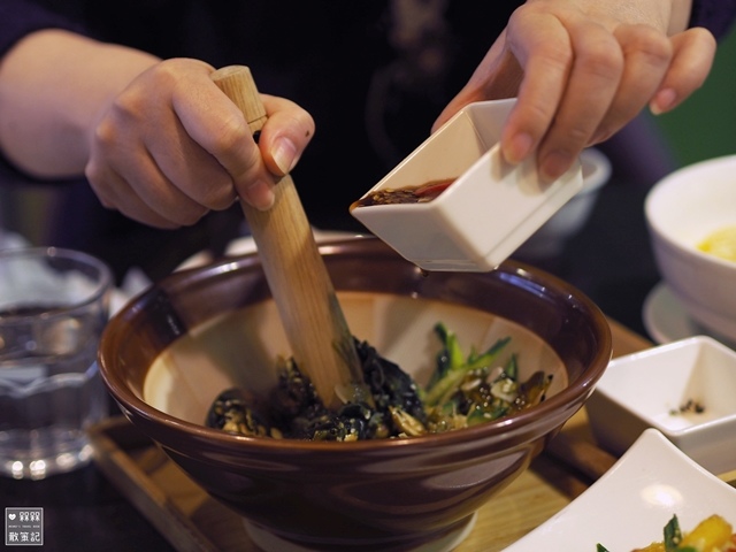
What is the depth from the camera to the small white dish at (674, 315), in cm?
74.5
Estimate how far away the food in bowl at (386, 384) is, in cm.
60.2
